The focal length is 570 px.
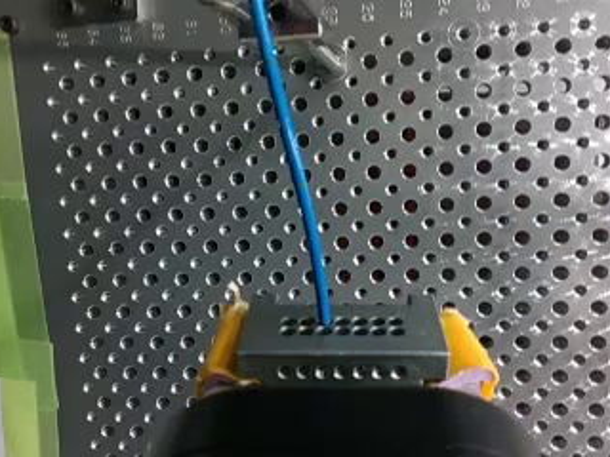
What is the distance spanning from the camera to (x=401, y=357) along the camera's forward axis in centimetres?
10.6

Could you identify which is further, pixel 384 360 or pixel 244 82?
pixel 244 82

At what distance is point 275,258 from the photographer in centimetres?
34.1

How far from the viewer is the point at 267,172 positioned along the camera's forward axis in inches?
13.23

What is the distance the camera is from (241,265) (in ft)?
1.135

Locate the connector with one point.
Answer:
[342,336]

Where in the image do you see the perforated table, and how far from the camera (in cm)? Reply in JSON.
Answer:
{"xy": [546, 191], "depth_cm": 30.6}

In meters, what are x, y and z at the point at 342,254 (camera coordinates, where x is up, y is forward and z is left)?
(-0.015, 0.333, -0.022)

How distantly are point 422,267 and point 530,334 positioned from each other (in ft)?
0.235

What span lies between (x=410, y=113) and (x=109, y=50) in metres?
0.178

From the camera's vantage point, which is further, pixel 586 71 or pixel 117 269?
pixel 117 269

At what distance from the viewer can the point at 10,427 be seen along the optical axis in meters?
0.395

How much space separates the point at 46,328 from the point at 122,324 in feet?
0.173

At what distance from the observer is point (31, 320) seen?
380 mm

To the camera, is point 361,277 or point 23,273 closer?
point 361,277

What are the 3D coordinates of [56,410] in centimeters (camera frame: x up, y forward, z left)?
(-12.0, 38.6, 16.4)

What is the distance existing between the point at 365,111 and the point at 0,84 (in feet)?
0.725

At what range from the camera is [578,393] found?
12.61 inches

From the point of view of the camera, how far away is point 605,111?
29.5cm
